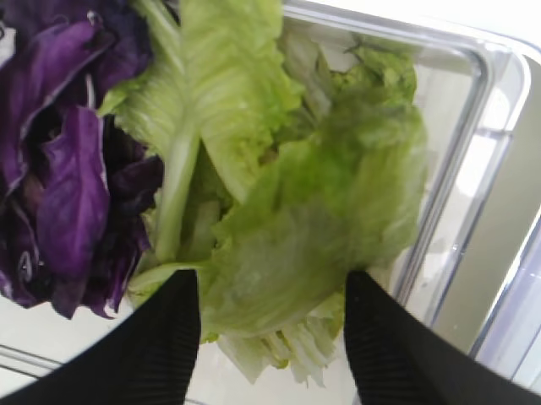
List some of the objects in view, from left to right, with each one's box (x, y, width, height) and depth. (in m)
- clear plastic container: [0, 1, 530, 404]; 0.100 m
- purple cabbage leaf: [0, 202, 48, 106]; 0.152 m
- purple cabbage leaf: [3, 0, 149, 100]; 0.127 m
- purple cabbage leaf: [36, 107, 73, 171]; 0.141 m
- purple cabbage leaf: [83, 212, 67, 104]; 0.153 m
- purple cabbage leaf: [109, 156, 55, 60]; 0.141 m
- clear plastic container: [471, 209, 70, 185]; 0.174 m

